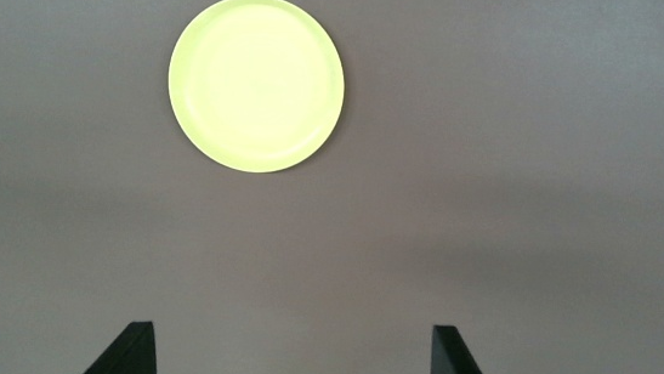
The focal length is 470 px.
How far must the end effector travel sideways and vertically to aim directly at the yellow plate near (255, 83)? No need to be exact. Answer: 7 centimeters left, 11 centimeters up
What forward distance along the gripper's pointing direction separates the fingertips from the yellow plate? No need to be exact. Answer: ~36 centimeters
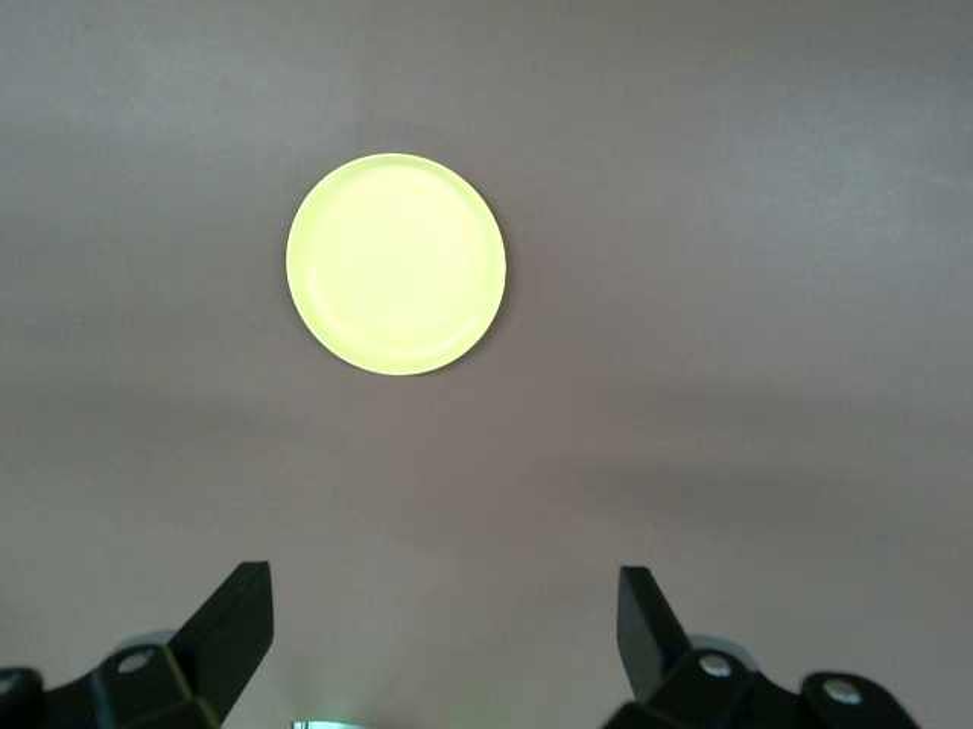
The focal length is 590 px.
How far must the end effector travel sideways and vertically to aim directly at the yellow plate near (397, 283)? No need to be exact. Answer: 7 centimeters left, 9 centimeters up
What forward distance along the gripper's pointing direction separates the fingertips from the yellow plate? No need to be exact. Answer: ~36 centimeters
